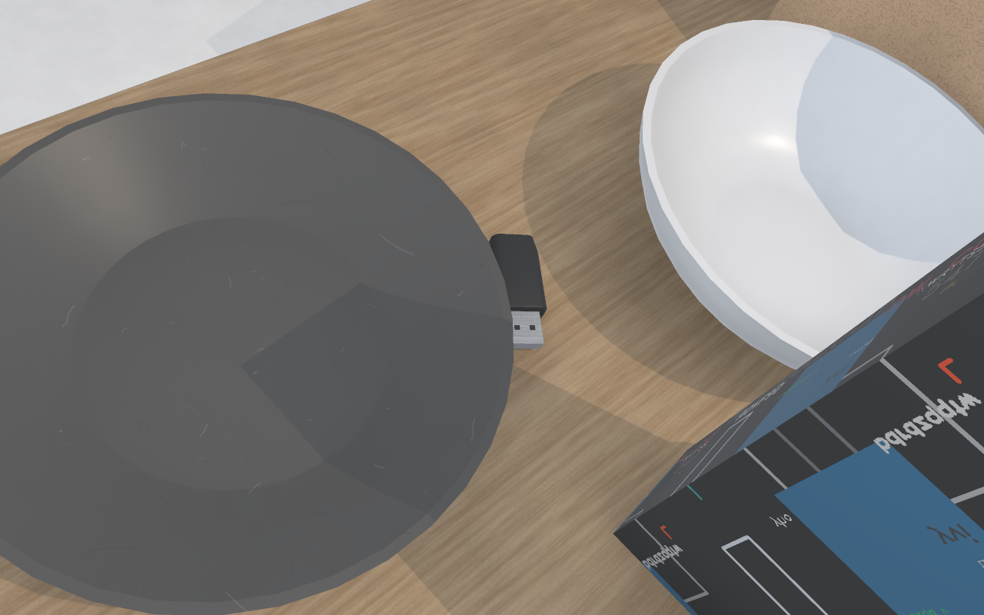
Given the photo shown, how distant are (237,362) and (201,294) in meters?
0.025

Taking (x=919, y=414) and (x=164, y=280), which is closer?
(x=919, y=414)

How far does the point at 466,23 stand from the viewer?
1.107 ft

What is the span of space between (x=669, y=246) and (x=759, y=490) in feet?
0.319

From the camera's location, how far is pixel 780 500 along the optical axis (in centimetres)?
17.7

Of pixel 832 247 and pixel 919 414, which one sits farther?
pixel 832 247

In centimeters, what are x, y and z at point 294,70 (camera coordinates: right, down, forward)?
(-7.5, -9.0, 30.3)

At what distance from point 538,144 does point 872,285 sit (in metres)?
0.143

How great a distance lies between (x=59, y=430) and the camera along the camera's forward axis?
21.3 cm

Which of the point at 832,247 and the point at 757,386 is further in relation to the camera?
the point at 832,247

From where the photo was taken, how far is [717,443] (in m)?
0.216

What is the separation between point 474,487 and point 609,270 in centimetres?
9.8

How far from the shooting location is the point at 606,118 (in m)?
0.330

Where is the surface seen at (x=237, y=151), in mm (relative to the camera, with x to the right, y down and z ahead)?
(-84, -51, 261)

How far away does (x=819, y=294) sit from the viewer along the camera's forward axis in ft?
1.003

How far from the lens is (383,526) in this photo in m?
0.209

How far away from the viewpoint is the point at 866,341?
0.527ft

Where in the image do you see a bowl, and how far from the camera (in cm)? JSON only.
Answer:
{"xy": [803, 179], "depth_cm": 33.4}
